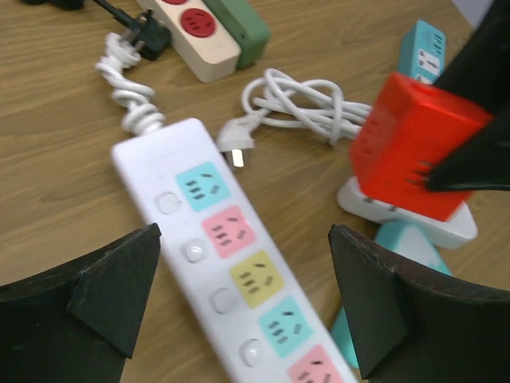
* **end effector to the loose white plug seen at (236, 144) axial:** 12.5 centimetres
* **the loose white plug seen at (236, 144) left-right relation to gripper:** left
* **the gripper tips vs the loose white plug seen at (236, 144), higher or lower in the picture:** lower
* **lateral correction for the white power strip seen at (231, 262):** 1.4 centimetres left
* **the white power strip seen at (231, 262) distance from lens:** 23.7 centimetres
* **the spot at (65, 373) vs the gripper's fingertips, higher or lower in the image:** lower
